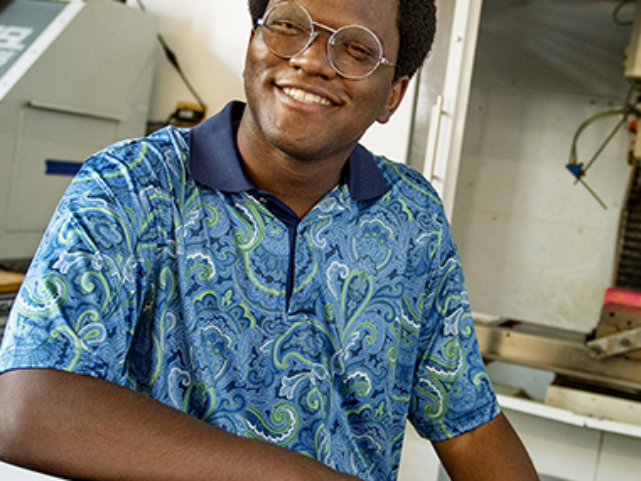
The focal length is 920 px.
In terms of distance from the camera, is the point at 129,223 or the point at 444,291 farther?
the point at 444,291

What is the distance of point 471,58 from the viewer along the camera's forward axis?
2.37 m

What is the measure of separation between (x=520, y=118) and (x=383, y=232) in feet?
6.27

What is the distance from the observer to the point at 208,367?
1167 mm

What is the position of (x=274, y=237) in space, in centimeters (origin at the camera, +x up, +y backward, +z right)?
(0, -124, -6)

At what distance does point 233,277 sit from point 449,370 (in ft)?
1.18

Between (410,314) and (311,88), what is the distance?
1.18ft

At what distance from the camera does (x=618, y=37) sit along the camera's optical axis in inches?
119

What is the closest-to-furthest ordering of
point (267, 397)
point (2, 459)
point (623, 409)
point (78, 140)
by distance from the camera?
point (2, 459)
point (267, 397)
point (623, 409)
point (78, 140)

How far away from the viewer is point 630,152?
107 inches

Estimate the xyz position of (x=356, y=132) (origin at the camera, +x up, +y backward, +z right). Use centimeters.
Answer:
(15, -128, 5)

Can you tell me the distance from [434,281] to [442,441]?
0.23 meters

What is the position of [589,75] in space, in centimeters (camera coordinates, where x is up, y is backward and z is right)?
(54, -305, 87)

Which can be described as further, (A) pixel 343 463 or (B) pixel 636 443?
(B) pixel 636 443

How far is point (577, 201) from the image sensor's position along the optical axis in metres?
3.05

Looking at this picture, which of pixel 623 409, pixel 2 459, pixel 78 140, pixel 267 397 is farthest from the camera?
pixel 78 140

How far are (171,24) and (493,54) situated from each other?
127cm

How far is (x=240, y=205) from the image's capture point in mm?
1230

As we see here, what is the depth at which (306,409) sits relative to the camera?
1.22 m

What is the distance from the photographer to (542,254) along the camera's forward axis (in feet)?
10.2

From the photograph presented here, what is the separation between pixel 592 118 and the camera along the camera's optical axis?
116 inches

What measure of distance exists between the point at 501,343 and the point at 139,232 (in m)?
1.50

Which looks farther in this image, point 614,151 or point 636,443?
point 614,151
